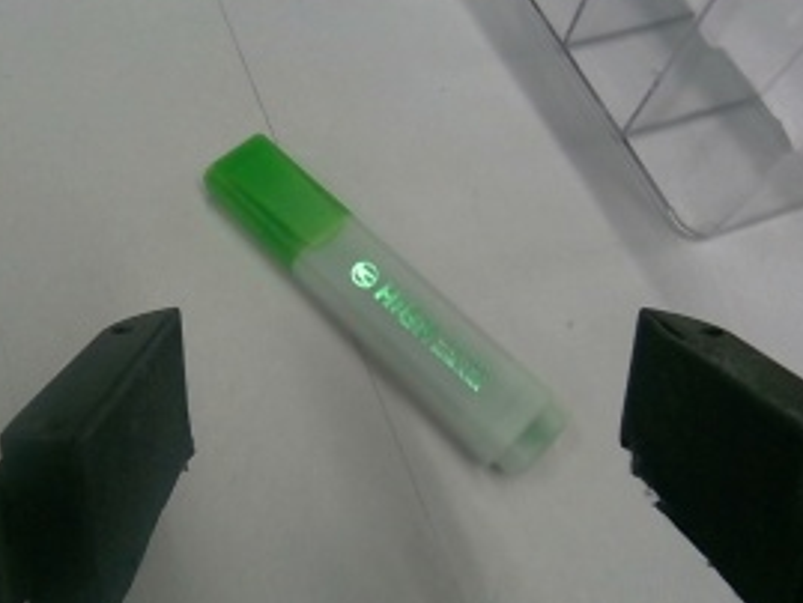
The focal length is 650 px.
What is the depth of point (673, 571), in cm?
16.3
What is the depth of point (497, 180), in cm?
20.6
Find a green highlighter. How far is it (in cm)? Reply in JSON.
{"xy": [467, 380], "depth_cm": 16.4}
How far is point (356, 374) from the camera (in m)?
0.178
